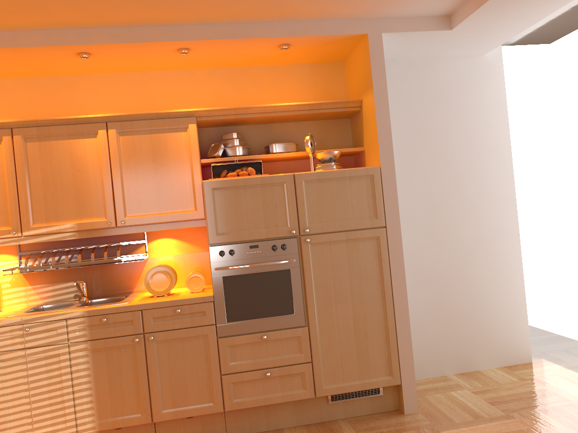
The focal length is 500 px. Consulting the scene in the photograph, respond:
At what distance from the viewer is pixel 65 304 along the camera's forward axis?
350 centimetres

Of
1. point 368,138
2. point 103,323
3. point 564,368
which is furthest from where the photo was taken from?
point 564,368

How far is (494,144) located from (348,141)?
1254mm

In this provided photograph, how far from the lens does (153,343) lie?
3.15 metres

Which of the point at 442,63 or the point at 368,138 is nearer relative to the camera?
the point at 368,138

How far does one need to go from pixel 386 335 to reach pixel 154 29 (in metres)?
2.52

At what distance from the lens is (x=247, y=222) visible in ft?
10.7

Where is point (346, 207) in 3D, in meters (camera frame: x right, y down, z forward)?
(0.39, -0.06, 3.36)

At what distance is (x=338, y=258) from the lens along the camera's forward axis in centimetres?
335

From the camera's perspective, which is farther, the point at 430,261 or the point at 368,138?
the point at 430,261

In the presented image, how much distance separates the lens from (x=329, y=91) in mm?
3967

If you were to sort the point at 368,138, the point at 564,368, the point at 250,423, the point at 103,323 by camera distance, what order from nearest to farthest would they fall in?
the point at 103,323 < the point at 250,423 < the point at 368,138 < the point at 564,368

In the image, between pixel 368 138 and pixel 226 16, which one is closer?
pixel 226 16

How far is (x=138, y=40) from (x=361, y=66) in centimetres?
153

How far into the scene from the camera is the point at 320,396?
3309 millimetres

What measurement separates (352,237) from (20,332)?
215cm

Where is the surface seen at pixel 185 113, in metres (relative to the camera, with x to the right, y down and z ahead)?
(-0.72, -0.72, 3.46)

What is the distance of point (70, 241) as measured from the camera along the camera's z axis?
3649 mm

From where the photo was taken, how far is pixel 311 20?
333 centimetres

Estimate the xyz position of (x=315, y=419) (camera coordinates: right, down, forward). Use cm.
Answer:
(18, 138, 339)

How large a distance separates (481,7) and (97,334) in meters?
3.14

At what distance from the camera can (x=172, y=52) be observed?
133 inches

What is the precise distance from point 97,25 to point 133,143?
2.52 feet
